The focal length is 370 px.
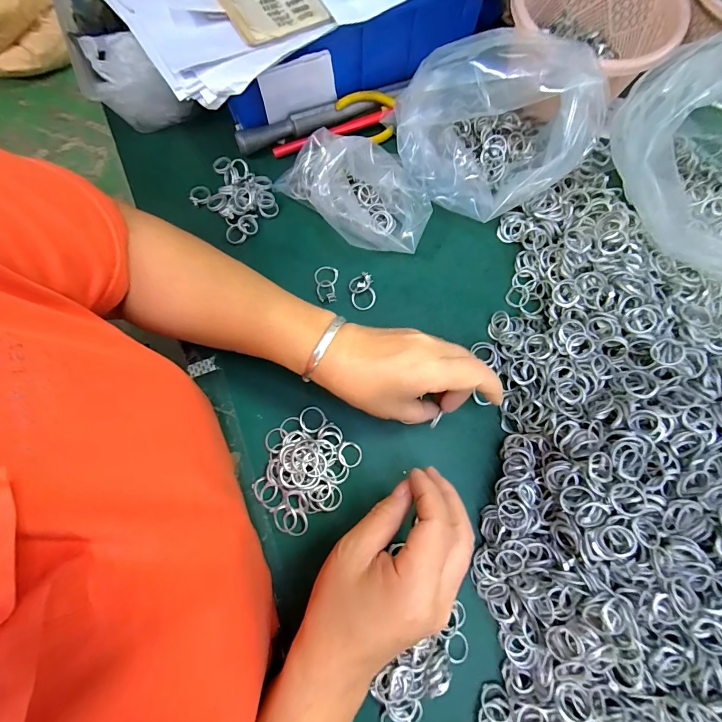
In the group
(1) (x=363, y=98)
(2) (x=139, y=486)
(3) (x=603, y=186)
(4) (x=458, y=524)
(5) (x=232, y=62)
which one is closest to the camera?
(2) (x=139, y=486)

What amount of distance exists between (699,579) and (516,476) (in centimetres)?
12.8

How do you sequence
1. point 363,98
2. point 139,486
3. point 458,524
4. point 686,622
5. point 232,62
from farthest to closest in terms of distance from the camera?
point 363,98 > point 232,62 > point 686,622 > point 458,524 > point 139,486

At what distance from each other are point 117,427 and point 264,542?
0.169 metres

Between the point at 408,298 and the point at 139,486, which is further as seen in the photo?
the point at 408,298

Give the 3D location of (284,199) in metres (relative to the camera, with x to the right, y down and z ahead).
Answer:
(-0.079, -0.166, 0.382)

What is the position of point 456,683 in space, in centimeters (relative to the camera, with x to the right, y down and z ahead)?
(7.2, 24.6, 28.3)

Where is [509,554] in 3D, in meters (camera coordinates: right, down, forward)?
(0.114, 0.148, 0.284)

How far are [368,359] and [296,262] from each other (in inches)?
6.30

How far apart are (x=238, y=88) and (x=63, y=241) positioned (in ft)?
0.640

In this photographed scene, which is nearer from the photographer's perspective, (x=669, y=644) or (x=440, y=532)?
(x=440, y=532)

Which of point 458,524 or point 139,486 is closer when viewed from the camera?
point 139,486

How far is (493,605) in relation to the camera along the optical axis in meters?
0.288

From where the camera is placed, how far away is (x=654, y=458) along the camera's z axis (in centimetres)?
26.4

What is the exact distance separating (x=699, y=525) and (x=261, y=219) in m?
0.432

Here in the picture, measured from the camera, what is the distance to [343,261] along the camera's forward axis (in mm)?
364

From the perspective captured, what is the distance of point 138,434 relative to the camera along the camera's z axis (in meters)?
0.196

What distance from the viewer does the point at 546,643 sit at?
0.269m

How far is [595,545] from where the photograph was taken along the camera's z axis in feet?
0.836

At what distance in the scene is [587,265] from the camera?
12.28 inches

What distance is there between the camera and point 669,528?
0.830 ft

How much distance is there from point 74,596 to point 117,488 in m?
0.045

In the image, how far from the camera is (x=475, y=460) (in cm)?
32.1
